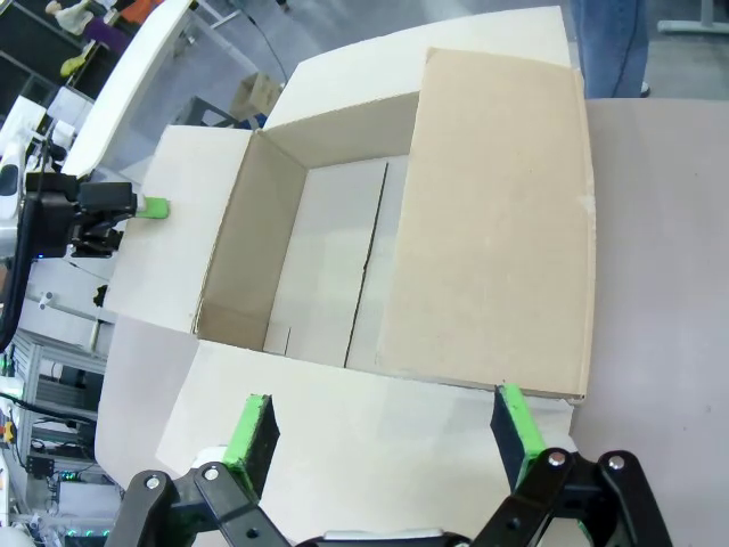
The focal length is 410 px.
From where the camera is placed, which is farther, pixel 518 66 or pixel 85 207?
pixel 85 207

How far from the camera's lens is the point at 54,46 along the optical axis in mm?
3493

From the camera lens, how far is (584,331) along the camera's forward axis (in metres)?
0.216

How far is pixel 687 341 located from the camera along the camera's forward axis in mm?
259

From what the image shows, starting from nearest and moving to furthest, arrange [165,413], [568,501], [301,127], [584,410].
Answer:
[568,501]
[584,410]
[301,127]
[165,413]

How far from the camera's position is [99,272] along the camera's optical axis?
255.0 centimetres

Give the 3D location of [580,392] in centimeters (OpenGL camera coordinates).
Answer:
(12.1, -6.2, -20.7)

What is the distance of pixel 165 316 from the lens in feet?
1.312

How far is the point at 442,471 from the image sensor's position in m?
0.232

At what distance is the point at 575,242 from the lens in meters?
0.231

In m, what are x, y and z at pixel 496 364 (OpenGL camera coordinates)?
(0.072, -0.045, -0.220)

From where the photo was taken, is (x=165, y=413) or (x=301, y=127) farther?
(x=165, y=413)

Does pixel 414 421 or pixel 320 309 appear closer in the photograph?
pixel 414 421

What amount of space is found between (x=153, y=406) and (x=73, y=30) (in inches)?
191.66

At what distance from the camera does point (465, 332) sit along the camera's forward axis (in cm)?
22.7

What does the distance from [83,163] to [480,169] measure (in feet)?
4.824

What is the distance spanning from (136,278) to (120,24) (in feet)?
15.682

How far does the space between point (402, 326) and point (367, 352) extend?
177 mm

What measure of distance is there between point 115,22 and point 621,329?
5134mm

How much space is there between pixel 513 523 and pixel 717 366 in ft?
0.989

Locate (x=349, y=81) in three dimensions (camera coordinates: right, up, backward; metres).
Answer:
(-0.019, 0.219, -0.410)

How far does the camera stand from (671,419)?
0.249 m

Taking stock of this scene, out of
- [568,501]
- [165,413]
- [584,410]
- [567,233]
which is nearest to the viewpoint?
[568,501]
